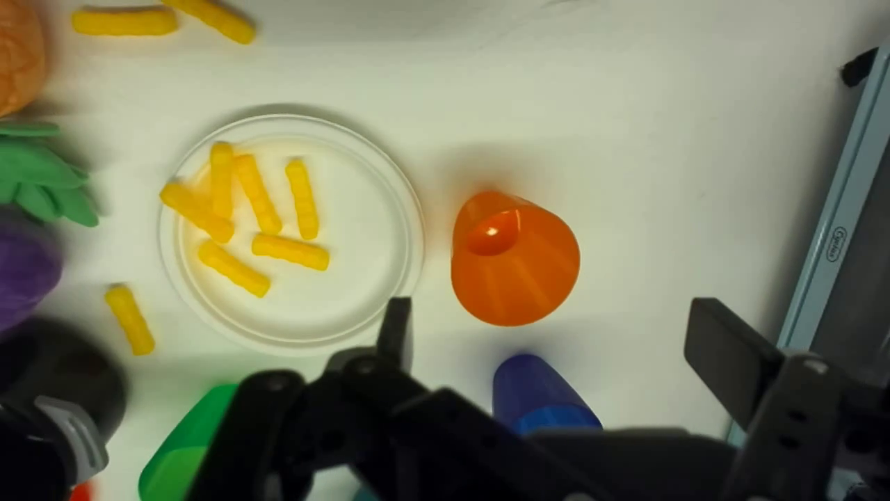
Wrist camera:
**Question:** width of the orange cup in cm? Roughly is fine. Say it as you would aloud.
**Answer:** eight centimetres

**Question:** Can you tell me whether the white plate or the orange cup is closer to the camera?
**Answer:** the orange cup

